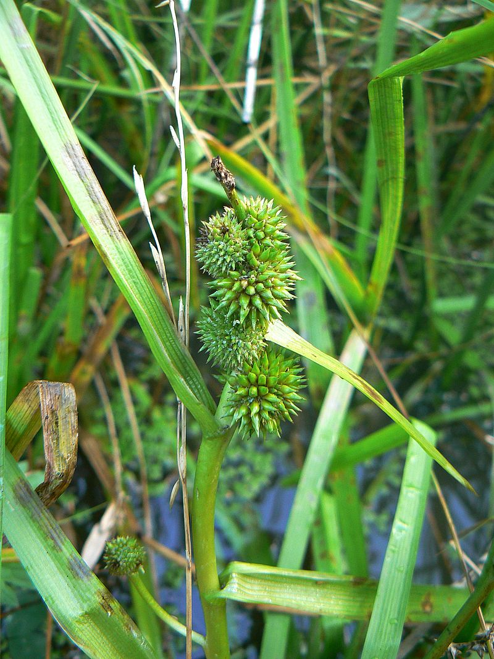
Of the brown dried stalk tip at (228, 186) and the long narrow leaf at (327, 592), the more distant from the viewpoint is the long narrow leaf.
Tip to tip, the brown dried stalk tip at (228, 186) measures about 0.6 in.
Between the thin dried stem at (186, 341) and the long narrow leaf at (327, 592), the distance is 3.0 in.
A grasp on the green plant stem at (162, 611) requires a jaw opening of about 0.1 in.
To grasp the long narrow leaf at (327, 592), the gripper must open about 0.4 in.
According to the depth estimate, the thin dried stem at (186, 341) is 7.0 in from the camera.
